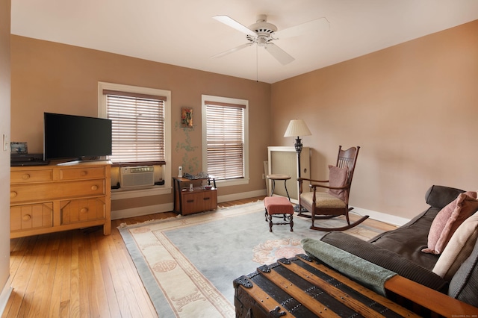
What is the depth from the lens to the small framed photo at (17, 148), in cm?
299.2
